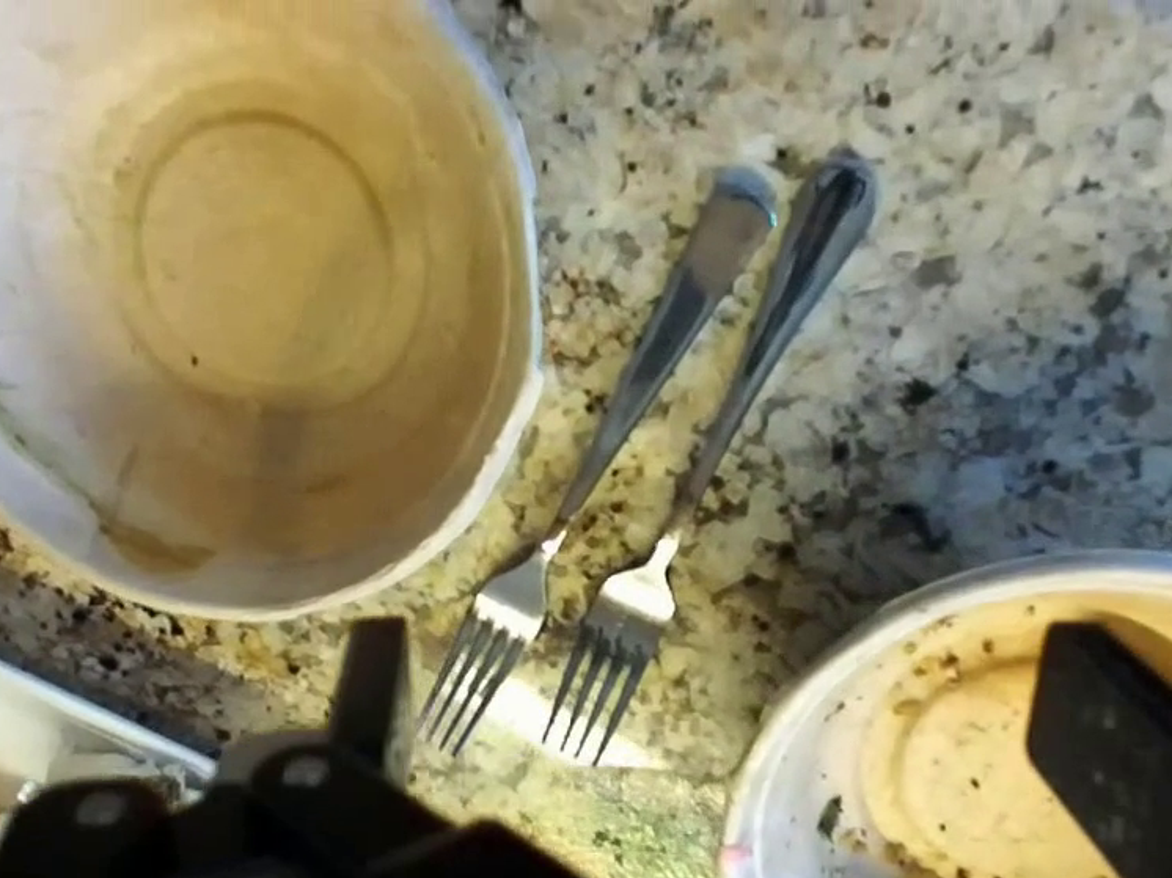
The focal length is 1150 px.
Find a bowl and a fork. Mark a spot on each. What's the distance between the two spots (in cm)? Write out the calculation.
Bowl: at (194, 190), depth ≈ 36.5 cm
Fork: at (633, 607), depth ≈ 39.4 cm
Gap in the image plane ≈ 19.5 cm
Depth gap = 39.4 - 36.5 = 2.9 cm
Straight-line distance = √(gap in the image plane² + depth gap²) = √(19.5² + 2.9²) = 19.7 cm
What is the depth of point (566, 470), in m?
0.383
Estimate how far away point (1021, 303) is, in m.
0.338
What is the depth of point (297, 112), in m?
0.350
